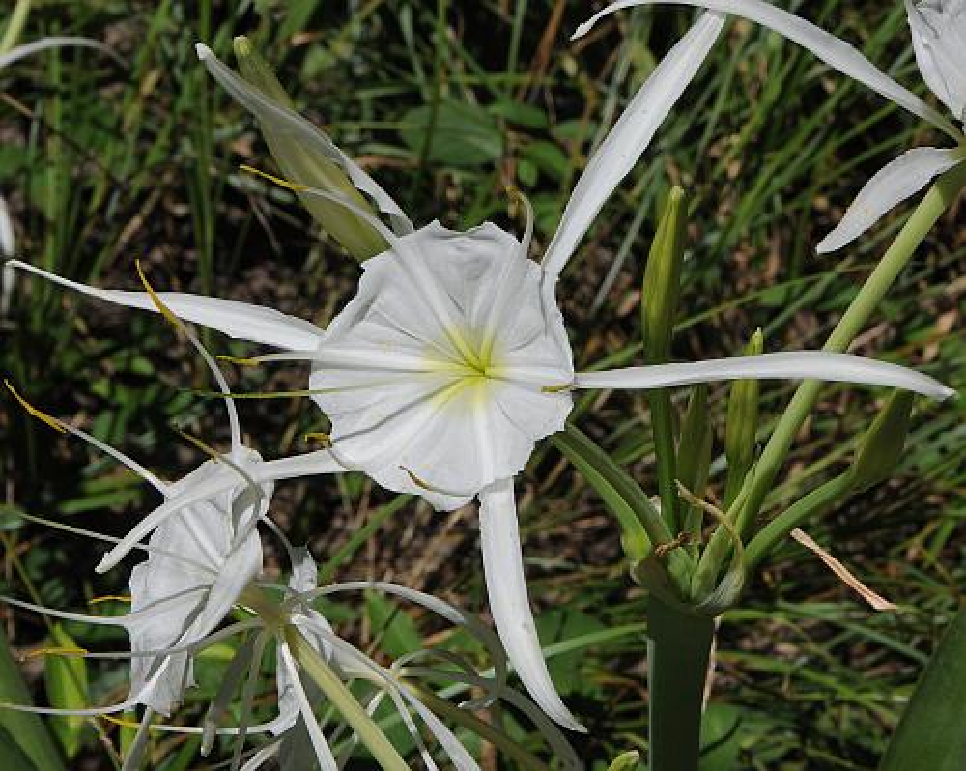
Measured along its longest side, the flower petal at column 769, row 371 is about 3.7 in.
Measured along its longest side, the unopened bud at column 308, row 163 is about 2.7 in.
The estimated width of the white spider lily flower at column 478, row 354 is 9.9 in.
